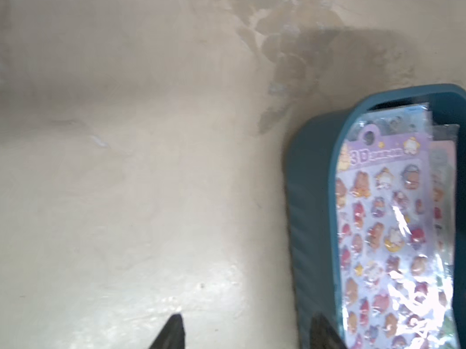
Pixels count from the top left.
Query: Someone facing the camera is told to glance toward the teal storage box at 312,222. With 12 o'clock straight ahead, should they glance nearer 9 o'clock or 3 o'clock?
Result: 9 o'clock
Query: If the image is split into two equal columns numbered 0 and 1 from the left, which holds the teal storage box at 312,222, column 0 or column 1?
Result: column 1
